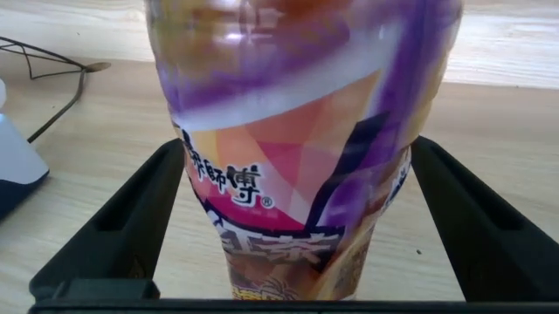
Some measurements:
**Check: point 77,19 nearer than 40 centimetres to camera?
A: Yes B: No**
B

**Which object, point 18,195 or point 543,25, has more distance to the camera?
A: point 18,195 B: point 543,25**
B

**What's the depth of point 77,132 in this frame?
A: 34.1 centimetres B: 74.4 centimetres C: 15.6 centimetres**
A

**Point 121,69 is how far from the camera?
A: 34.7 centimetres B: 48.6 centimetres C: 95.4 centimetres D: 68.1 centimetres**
B

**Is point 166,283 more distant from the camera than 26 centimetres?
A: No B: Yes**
A

